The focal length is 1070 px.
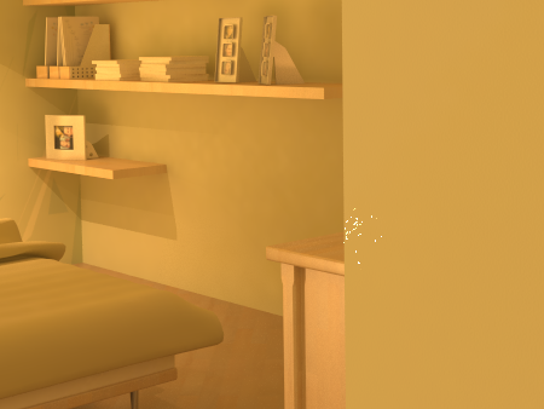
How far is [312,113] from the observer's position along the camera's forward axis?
4.23 metres

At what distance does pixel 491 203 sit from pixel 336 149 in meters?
2.97

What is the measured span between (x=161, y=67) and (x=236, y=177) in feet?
1.88

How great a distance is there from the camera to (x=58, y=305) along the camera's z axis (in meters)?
2.98

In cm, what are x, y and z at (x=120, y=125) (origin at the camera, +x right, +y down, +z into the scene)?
(-75, -39, 523)

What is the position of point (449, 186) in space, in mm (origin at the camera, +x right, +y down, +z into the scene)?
(204, -21, 1242)

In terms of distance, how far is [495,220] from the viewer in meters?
1.20

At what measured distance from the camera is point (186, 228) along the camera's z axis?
492 centimetres

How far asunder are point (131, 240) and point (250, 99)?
3.80ft

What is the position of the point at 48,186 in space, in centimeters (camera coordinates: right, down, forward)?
(-114, -9, 543)

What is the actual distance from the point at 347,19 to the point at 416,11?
11cm

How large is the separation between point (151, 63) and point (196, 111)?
319mm

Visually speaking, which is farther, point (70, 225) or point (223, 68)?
point (70, 225)

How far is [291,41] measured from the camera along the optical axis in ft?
14.0

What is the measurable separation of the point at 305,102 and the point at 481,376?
10.1 feet

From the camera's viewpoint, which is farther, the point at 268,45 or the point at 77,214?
the point at 77,214

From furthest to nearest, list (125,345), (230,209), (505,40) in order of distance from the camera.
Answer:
(230,209) → (125,345) → (505,40)

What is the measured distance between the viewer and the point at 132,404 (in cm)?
320

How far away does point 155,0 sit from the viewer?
4901 mm

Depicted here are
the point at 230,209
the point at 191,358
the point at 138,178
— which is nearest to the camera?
the point at 191,358

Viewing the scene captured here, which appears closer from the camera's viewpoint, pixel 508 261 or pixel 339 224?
pixel 508 261

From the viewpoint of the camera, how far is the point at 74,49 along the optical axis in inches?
200

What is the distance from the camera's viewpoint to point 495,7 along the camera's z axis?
1.17 metres
